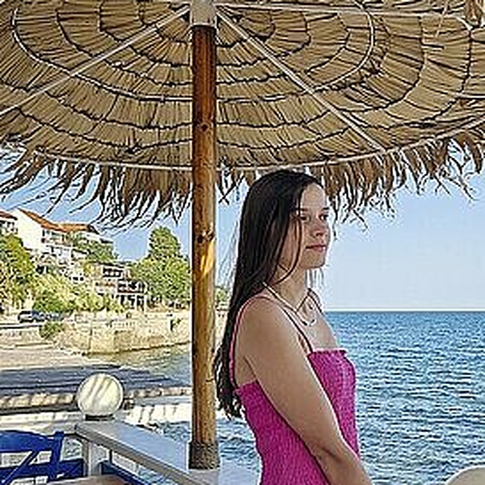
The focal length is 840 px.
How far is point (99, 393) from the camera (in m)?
3.29
